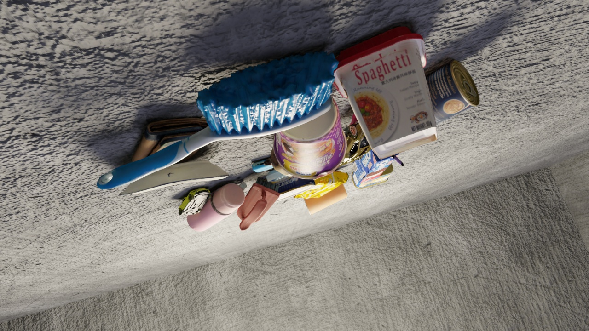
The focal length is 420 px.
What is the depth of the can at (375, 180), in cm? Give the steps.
Edges: (351, 178), (393, 169)
Physical size parallel to the image plane ≈ 11.6 cm
Size in pixels = sqrt((393 - 351)^2 + (178 - 169)^2) = 43 px
Distance from the camera = focal length * physical size / size in pixels = 420 * 11.6 / 43 = 113.3 cm
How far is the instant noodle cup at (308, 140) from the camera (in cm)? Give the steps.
Edges: (332, 98), (332, 171)
Physical size parallel to the image plane ≈ 10.3 cm
Size in pixels = 171 - 98 = 73 px
Distance from the camera = focal length * physical size / size in pixels = 420 * 10.3 / 73 = 59.3 cm
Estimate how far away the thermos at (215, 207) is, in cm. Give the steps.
Edges: (192, 229), (240, 186)
Physical size parallel to the image plane ≈ 15.1 cm
Size in pixels = sqrt((240 - 192)^2 + (229 - 186)^2) = 64 px
Distance from the camera = focal length * physical size / size in pixels = 420 * 15.1 / 64 = 99.1 cm
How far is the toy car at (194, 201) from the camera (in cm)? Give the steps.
Edges: (204, 188), (183, 215)
Physical size parallel to the image plane ≈ 7.6 cm
Size in pixels = sqrt((204 - 183)^2 + (215 - 188)^2) = 34 px
Distance from the camera = focal length * physical size / size in pixels = 420 * 7.6 / 34 = 93.9 cm
